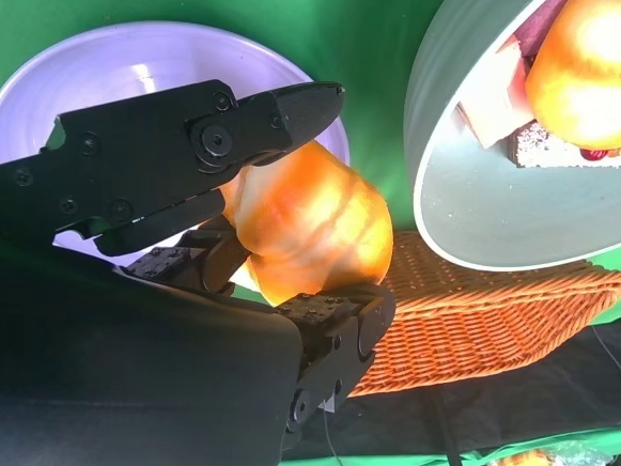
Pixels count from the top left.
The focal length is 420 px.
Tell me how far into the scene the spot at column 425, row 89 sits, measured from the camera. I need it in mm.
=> 164 millimetres.
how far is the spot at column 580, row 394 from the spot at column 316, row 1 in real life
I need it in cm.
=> 98 centimetres.
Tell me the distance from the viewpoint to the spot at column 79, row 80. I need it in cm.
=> 19 centimetres.
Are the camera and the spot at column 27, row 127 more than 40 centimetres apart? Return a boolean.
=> False
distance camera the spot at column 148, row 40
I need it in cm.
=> 18 centimetres.
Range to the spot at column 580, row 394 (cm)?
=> 86 centimetres.
